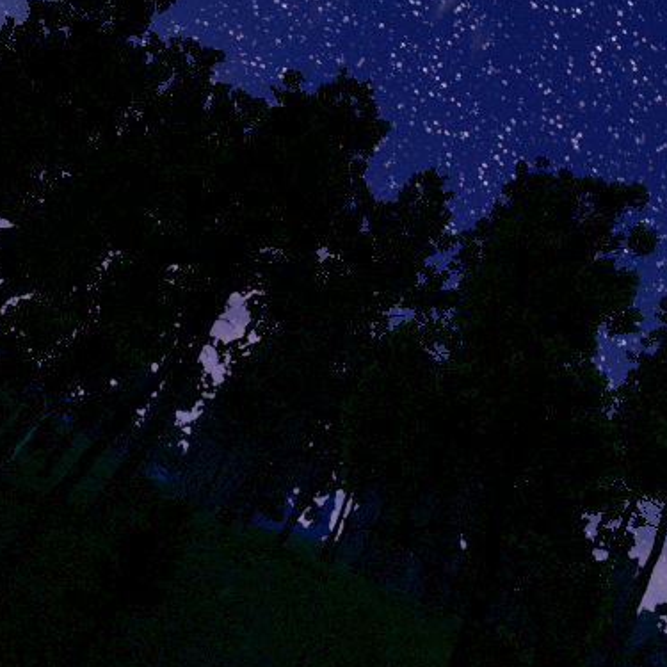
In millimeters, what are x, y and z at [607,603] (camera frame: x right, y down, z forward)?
(5497, 5417, 11182)

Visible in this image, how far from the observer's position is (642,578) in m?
69.2

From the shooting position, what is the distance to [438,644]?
35.2 meters

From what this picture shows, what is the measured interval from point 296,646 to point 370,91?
120 feet

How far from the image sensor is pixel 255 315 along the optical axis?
4075 centimetres

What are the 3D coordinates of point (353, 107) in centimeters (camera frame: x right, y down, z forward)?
(151, -1708, 4299)

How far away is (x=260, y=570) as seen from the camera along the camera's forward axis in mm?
30680

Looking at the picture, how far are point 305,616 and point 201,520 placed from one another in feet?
35.0

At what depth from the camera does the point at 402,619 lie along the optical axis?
3595 cm

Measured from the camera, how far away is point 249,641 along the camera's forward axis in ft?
84.9

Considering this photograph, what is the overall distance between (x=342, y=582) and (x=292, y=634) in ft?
24.9

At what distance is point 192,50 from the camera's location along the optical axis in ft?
156

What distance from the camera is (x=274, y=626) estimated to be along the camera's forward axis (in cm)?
2750

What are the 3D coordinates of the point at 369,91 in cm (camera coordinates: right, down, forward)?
(267, -1799, 4223)

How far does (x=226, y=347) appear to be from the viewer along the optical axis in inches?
886
